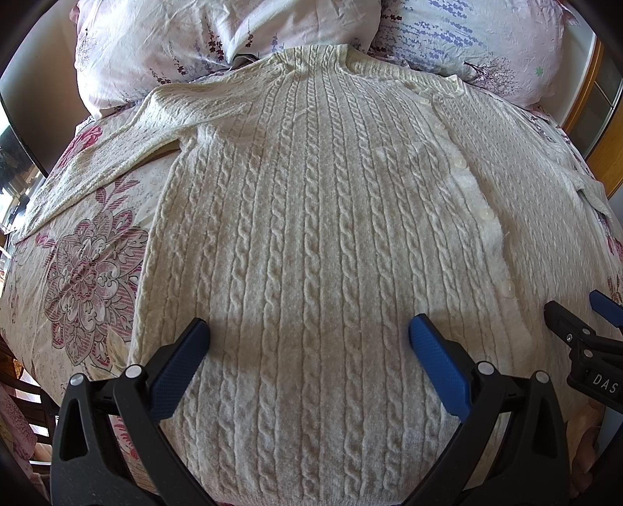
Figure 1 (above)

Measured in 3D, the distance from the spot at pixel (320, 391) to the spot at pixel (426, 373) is 5.0 cm.
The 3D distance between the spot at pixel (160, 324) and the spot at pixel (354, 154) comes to 16.3 cm.
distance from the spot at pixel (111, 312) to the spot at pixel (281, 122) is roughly 19.4 cm
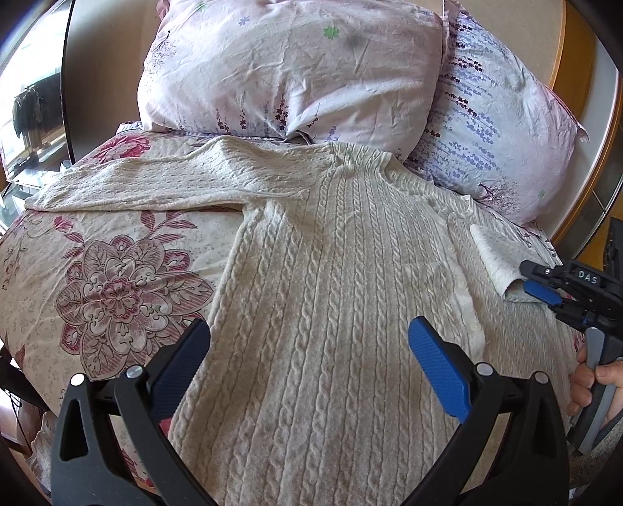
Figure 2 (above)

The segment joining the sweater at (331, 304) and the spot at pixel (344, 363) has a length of 4.5 cm.
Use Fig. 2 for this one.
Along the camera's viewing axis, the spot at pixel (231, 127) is 33.8 cm out.
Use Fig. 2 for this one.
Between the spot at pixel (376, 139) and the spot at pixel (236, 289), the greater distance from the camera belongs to the spot at pixel (376, 139).
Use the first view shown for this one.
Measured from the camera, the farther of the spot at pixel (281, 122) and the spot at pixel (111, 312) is the spot at pixel (281, 122).
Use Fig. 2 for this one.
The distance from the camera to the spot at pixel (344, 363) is 14.1 cm.
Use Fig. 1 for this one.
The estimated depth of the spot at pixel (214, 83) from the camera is 23.3 cm.
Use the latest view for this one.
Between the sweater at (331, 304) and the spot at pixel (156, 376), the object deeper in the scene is the sweater at (331, 304).
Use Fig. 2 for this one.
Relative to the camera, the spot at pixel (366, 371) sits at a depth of 14.0 cm.
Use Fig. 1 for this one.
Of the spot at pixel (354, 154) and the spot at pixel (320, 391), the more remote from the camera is the spot at pixel (354, 154).
